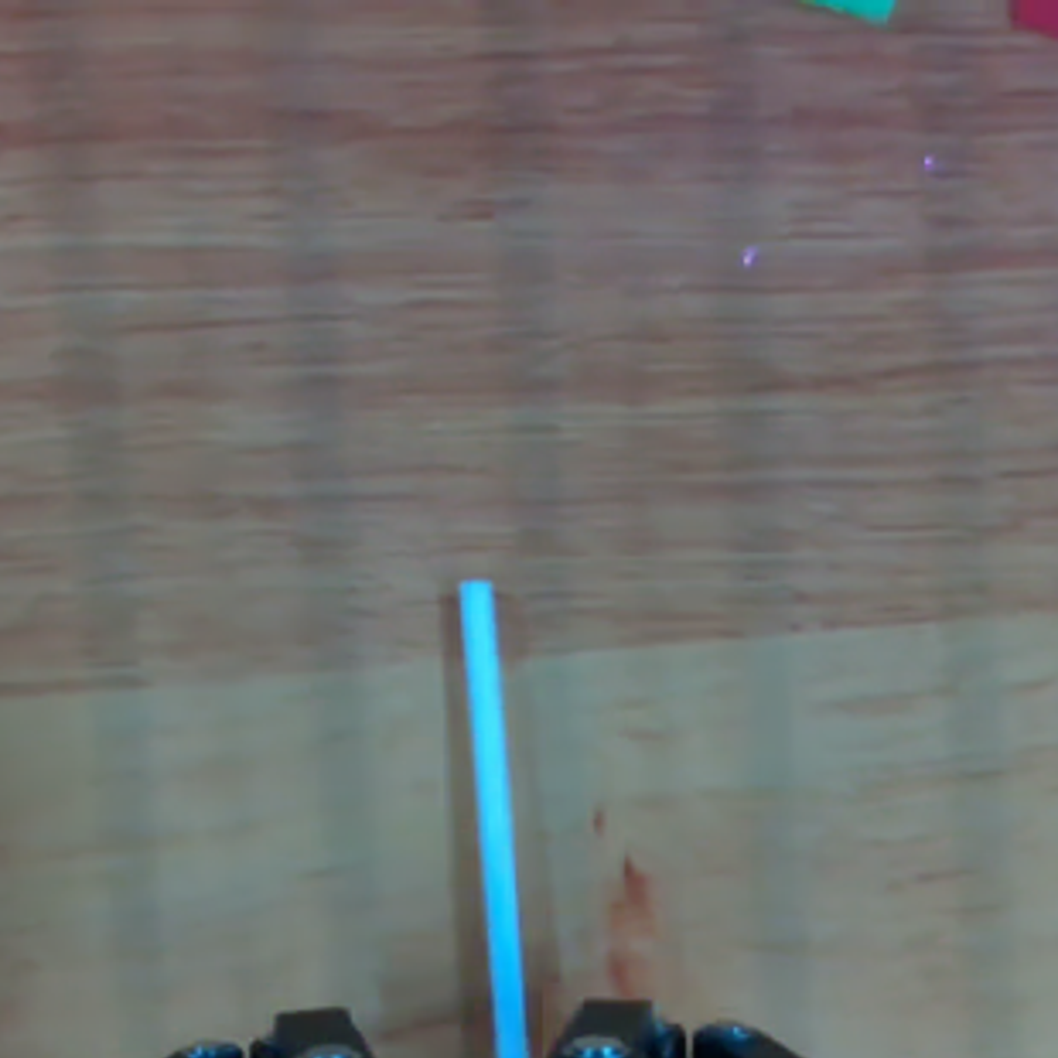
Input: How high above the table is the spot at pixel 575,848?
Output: Approx. 0.0 cm.
